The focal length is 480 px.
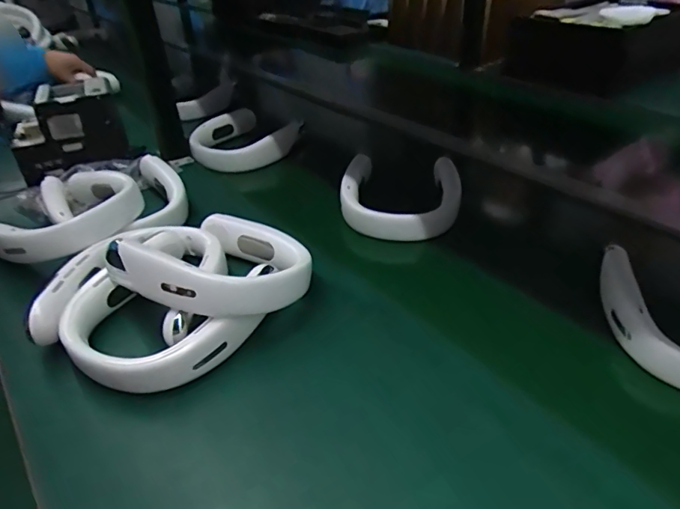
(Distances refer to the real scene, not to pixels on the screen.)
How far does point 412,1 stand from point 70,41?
112.0 centimetres

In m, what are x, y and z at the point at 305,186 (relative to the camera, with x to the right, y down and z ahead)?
(-0.073, -0.145, 1.033)

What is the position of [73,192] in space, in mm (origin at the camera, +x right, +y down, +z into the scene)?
(-421, -97, 761)

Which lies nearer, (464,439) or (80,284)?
(464,439)

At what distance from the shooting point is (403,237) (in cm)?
70.3

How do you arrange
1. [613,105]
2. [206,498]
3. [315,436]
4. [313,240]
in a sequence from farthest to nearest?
[613,105] → [313,240] → [315,436] → [206,498]

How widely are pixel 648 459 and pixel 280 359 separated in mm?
364

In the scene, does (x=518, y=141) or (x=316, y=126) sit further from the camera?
(x=518, y=141)

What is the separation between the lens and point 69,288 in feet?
1.800

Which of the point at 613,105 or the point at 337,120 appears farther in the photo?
the point at 613,105

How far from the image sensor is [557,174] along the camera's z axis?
165.2cm

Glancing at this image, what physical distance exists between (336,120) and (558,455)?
0.838 meters

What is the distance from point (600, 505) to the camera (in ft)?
1.446

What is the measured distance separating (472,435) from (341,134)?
77.9 centimetres

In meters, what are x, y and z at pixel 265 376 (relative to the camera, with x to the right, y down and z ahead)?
(-0.077, 0.126, 0.498)

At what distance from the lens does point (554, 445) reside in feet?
1.538

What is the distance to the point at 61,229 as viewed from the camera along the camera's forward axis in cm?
60.4

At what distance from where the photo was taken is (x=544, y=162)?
1.630 meters

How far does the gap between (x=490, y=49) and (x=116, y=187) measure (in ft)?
4.006

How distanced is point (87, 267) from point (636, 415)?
0.613 metres

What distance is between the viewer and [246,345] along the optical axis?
1.698 feet

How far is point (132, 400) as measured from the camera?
47.4 cm

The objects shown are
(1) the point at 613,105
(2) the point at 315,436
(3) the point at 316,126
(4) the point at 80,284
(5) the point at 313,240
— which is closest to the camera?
(2) the point at 315,436
